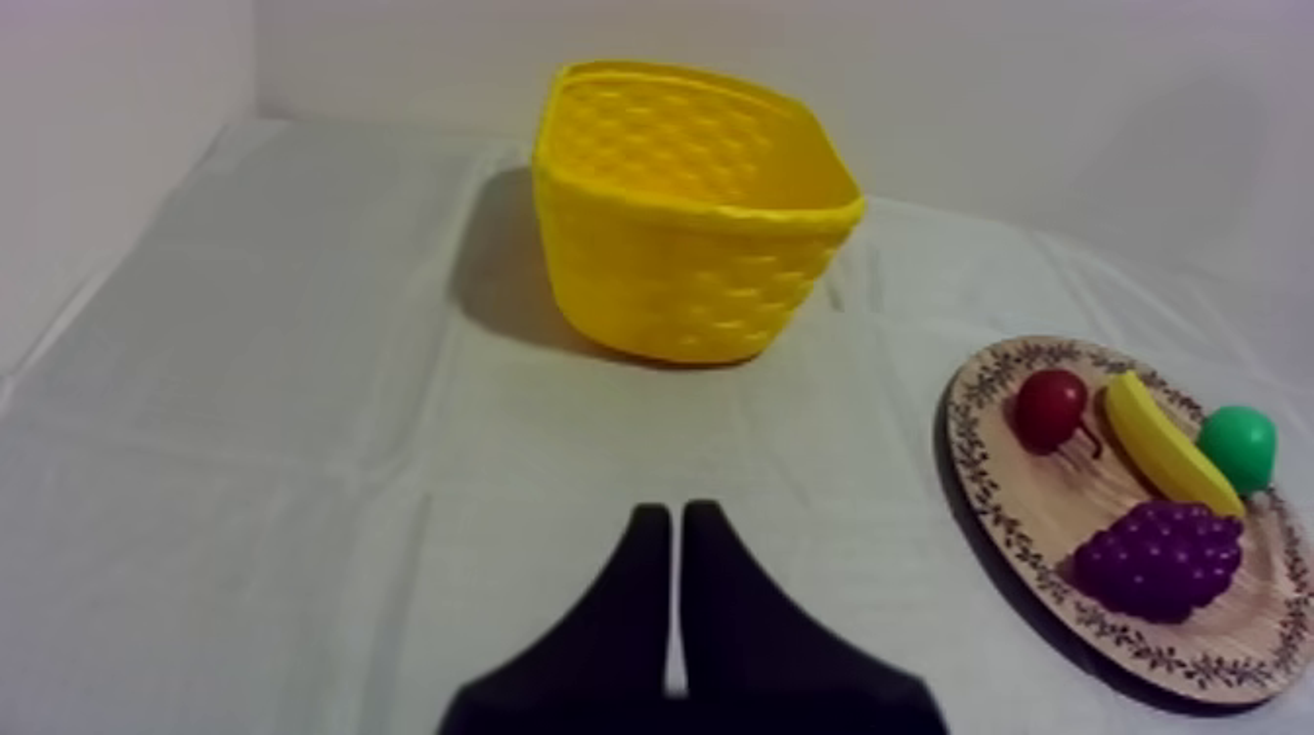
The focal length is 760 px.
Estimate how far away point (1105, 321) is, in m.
0.615
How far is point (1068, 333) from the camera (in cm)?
58.0
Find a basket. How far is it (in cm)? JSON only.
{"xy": [695, 217], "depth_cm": 37.2}
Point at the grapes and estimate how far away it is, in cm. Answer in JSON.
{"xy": [1158, 560], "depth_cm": 33.0}
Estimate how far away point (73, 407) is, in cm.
33.6
